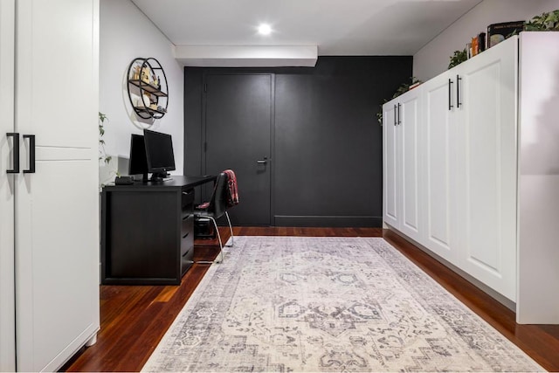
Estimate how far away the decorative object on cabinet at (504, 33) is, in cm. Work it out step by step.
Opposite edges: (486, 40), (525, 20)
Actual size ≈ 29.6 cm
Size in the image = sqrt((525 - 486)^2 + (40 - 20)^2) = 44 px
Focal length ≈ 340 px
Distance = focal length * actual size / size in the image = 340 * 29.6 / 44 = 228.7 cm
